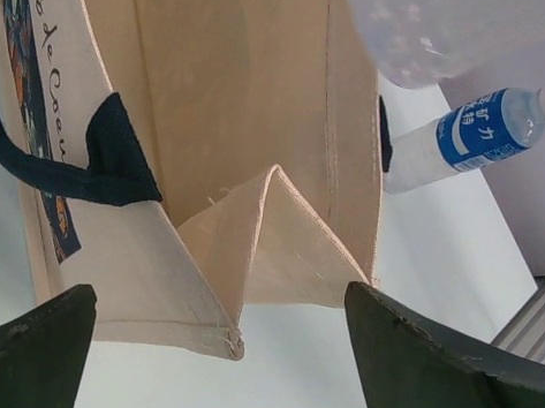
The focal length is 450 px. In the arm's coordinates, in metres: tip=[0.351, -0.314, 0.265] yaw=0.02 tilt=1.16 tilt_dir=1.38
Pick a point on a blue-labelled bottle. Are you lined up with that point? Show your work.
Blue-labelled bottle: at (478, 131)
Going straight down, the gripper lands at: (213, 293)
Gap right in the image ≈ 0.321 m
Gap up in the image ≈ 0.177 m
Image right, in the arm's axes = (cos(yaw), sin(yaw)) = (cos(0.02), sin(0.02)) = (1.000, 0.020)
Image up, in the arm's axes = (-sin(yaw), cos(yaw)) = (-0.020, 1.000)
Move = gap right * image right + gap up * image up = 0.321 * (1.000, 0.020) + 0.177 * (-0.020, 1.000) = (0.317, 0.183) m
Goal = tip + move = (0.351, -0.314) + (0.317, 0.183) = (0.668, -0.131) m
Distance to move = sqrt(0.317^2 + 0.183^2) = 0.366 m
Lined up (within 0.02 m)? 0.366 >= 0.02, so no
